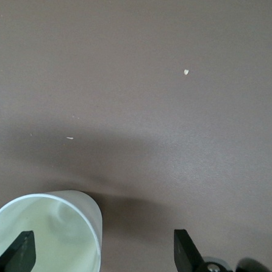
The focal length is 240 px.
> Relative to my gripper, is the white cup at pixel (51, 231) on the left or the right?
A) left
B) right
A)
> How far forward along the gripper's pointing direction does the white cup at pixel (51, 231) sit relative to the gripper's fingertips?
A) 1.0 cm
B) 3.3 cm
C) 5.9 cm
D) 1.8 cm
C)
